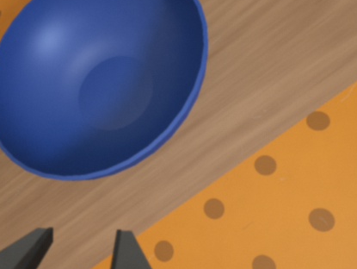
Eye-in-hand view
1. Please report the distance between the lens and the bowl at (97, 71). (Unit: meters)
0.299 meters.
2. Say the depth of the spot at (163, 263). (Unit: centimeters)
23.4 centimeters.
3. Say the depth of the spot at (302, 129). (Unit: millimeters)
245 millimeters.
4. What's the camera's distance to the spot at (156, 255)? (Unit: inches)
9.3 inches.
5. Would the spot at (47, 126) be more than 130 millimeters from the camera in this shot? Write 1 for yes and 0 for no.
1
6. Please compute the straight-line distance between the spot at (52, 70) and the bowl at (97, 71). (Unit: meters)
0.046 meters.
